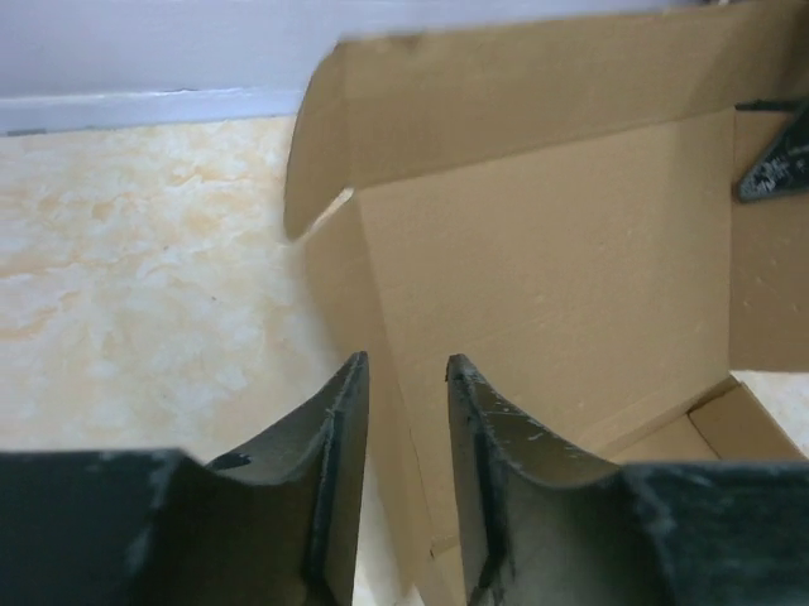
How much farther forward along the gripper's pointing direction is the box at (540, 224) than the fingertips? The box at (540, 224) is 0.116 m ahead.
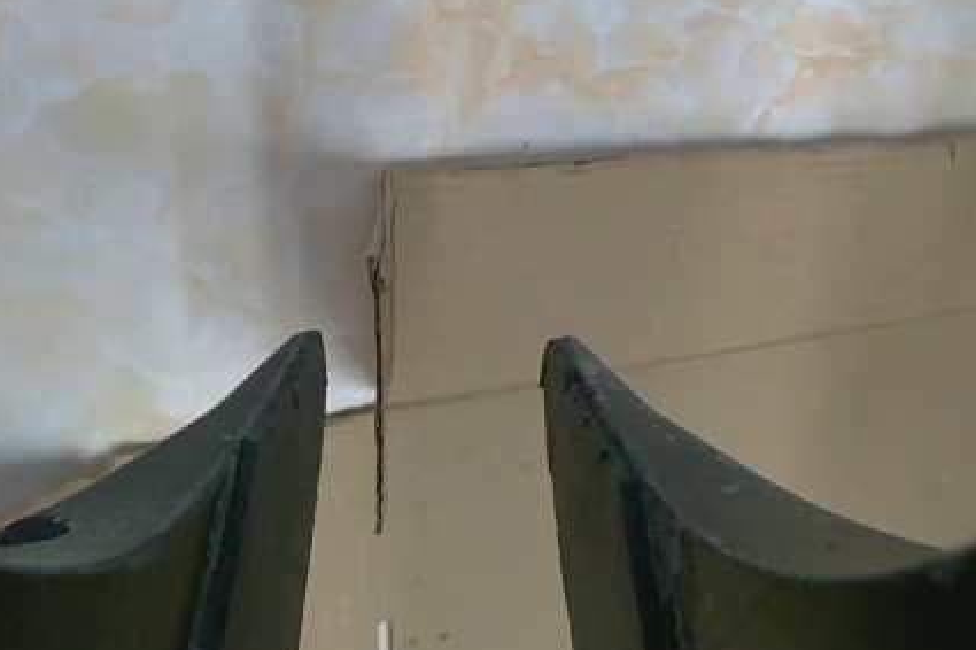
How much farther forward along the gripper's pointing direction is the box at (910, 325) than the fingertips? The box at (910, 325) is 0.086 m ahead.
